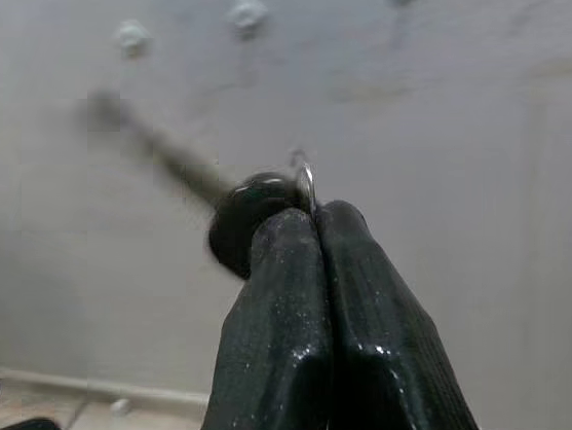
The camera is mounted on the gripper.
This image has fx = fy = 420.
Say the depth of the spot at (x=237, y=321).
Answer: ~0.062 m.
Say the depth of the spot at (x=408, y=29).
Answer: ~0.587 m.
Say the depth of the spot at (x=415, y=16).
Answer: ~0.578 m.
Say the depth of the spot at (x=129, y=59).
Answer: ~0.745 m.
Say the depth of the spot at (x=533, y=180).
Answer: ~0.620 m.
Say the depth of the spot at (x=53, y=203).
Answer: ~0.934 m.
